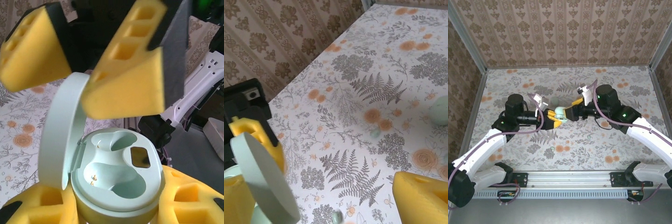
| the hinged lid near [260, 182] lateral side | Left. |
